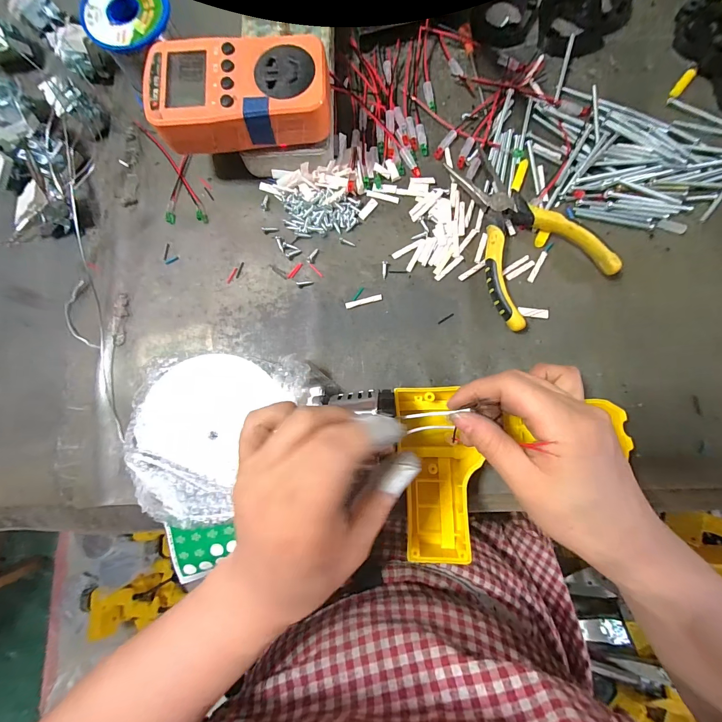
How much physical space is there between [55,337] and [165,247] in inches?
4.58

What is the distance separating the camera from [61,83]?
0.899 ft

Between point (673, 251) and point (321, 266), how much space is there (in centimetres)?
29.1

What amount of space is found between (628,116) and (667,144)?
0.131 feet

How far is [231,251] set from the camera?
0.284 m

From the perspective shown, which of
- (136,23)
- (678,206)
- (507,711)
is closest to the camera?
(507,711)

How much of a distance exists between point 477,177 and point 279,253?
18.1 centimetres

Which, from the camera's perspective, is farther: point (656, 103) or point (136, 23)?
point (656, 103)

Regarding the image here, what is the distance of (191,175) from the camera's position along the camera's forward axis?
0.970ft

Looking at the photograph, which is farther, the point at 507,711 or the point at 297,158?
the point at 297,158

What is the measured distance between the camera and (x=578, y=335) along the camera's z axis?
263 mm

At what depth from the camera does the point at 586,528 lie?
161mm

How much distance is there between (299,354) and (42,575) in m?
1.361

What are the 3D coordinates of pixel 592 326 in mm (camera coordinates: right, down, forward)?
(186, -28, 266)

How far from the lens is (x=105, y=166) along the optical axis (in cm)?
29.7

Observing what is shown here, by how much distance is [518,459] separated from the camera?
7.11 inches

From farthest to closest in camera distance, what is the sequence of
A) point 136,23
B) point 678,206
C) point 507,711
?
point 678,206 > point 136,23 > point 507,711

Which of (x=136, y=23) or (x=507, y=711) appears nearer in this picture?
(x=507, y=711)

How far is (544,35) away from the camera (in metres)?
0.297

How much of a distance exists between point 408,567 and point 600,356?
23.5 centimetres

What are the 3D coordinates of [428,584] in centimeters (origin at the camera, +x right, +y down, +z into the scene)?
(5.6, 18.5, 27.4)

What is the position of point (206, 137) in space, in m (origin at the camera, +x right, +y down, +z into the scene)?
(-0.112, -0.162, 0.240)

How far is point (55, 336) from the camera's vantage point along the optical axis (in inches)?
10.85
